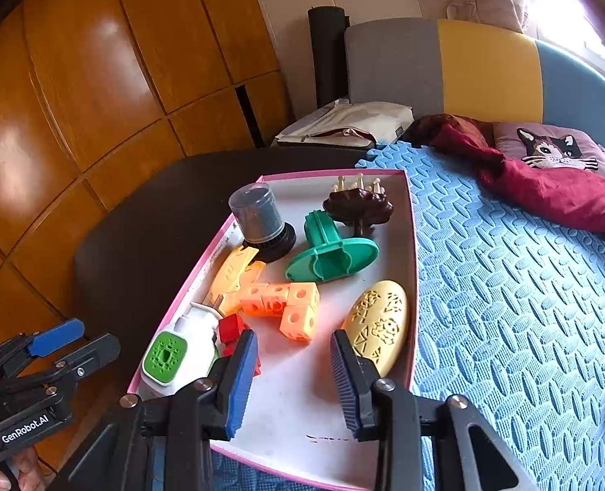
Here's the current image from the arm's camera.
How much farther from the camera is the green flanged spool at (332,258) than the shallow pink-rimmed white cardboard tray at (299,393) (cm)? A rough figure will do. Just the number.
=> 5
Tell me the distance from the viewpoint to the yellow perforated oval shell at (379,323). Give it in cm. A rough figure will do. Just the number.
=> 15
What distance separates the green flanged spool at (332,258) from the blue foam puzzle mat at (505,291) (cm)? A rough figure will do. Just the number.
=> 16
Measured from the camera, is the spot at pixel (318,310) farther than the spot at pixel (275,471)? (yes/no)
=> yes
